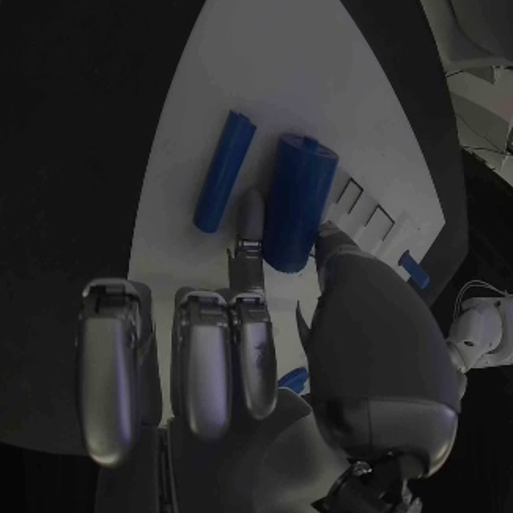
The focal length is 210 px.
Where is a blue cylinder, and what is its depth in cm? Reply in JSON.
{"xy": [304, 170], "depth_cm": 9.8}
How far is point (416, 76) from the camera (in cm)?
12.3
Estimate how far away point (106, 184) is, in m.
0.085
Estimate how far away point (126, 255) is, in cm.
10.9
